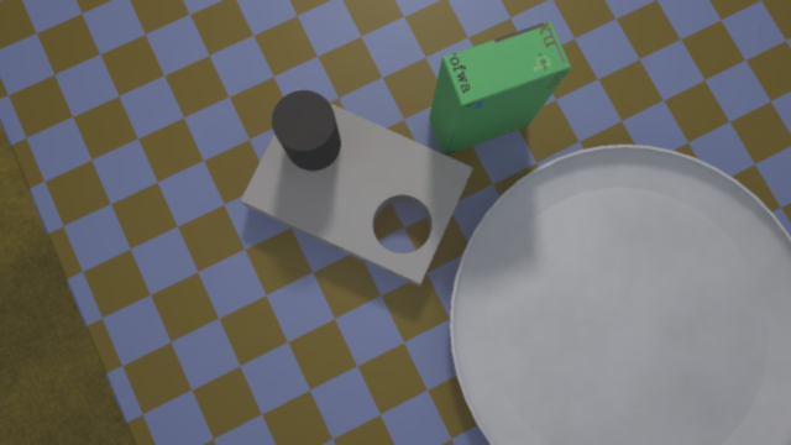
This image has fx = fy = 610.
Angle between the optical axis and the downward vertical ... 9 deg
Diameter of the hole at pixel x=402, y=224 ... 3.7 cm
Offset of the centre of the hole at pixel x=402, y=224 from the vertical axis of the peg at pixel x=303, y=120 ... 7.6 cm
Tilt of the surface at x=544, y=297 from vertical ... 90 deg
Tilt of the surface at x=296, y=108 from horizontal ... 0 deg
